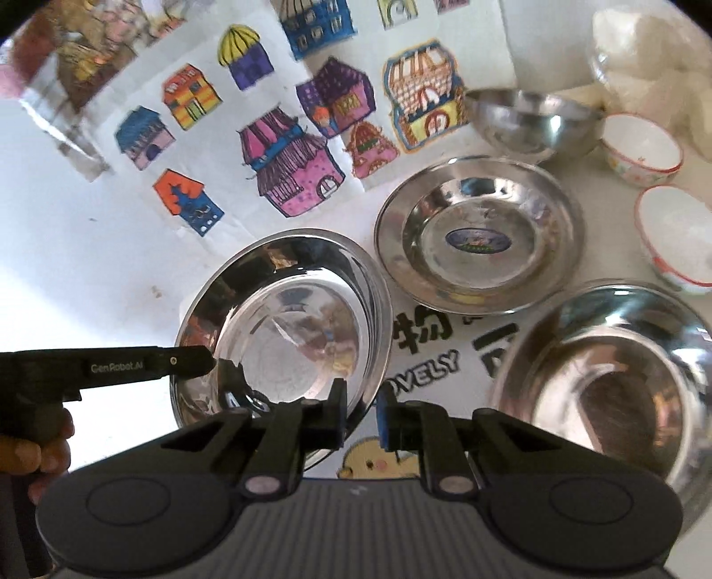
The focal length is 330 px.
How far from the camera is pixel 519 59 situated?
9.00 inches

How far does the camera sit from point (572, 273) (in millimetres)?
180

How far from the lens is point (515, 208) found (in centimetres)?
24.3

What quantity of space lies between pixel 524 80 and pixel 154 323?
54.2cm

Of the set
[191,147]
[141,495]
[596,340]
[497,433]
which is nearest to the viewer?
[141,495]

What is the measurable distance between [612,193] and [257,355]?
1.020 feet

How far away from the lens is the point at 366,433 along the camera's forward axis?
0.680 feet

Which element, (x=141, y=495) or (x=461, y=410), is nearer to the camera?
(x=141, y=495)

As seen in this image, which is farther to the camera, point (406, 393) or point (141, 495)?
point (406, 393)

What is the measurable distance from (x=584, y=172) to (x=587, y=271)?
0.11m

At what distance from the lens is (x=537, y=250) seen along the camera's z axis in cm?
21.8

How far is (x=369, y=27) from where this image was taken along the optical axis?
0.19m

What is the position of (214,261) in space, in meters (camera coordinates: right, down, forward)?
(-0.164, -0.050, 0.343)

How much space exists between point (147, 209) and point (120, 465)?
0.30 meters

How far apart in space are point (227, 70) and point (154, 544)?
28.2cm

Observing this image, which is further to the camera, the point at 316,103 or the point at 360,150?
the point at 360,150

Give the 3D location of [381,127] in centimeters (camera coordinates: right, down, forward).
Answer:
(2.1, -16.6, 27.2)

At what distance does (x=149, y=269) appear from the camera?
0.32 metres

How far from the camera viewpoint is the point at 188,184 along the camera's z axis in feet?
0.86

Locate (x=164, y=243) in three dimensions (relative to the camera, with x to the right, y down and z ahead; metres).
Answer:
(-0.208, -0.067, 0.302)

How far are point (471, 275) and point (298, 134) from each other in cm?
19.1

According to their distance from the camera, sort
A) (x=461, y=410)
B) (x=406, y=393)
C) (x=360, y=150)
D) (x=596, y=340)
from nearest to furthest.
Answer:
(x=596, y=340) < (x=461, y=410) < (x=406, y=393) < (x=360, y=150)

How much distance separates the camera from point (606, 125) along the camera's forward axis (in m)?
0.20
